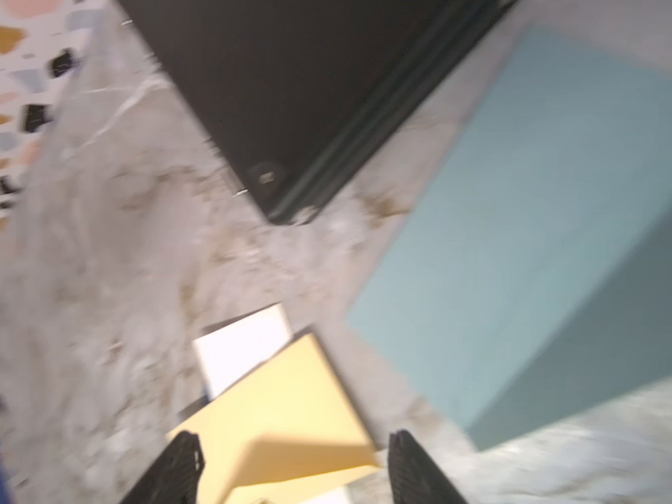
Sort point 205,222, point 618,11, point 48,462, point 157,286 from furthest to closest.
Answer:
point 48,462
point 157,286
point 205,222
point 618,11

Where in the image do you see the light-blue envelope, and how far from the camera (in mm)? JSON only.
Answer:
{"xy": [552, 226], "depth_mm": 218}

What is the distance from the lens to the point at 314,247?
285 millimetres

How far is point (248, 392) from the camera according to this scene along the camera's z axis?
12.43 inches

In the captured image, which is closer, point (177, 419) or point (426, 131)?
point (426, 131)

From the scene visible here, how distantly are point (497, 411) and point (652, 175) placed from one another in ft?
0.499

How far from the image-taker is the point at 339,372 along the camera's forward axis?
11.26 inches

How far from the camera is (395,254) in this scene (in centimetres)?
25.8

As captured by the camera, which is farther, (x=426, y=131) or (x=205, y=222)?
(x=205, y=222)

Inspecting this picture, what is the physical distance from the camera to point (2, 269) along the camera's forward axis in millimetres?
553

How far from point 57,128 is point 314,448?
0.520 meters

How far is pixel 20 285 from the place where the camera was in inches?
20.77

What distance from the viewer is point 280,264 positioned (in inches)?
11.85

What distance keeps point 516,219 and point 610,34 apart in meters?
0.099

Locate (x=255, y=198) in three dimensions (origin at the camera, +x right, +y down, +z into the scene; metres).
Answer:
(-0.057, -0.035, 0.231)

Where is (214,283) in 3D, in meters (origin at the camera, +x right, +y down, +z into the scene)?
(-0.126, 0.030, 0.337)

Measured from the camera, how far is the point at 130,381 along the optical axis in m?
0.413

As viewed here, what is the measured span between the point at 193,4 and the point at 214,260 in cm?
20.2
